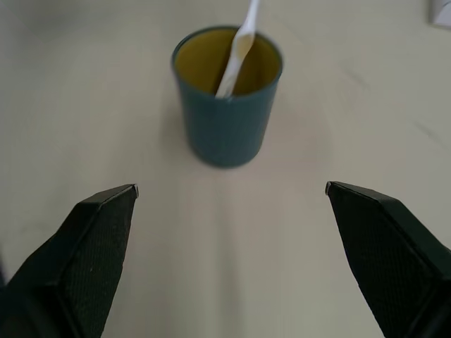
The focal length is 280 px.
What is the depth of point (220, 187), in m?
0.239
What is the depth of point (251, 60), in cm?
21.9
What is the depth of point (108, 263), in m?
0.076
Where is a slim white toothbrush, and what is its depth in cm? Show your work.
Pixel: (239, 41)
Edge pixels: (231, 45), (247, 52)
Size in pixels = sqrt((247 - 231)^2 + (52 - 45)^2) = 17 px
Actual size ≈ 1.3 cm
Distance from the camera = focal length * actual size / size in pixels = 280 * 1.3 / 17 = 21.4 cm
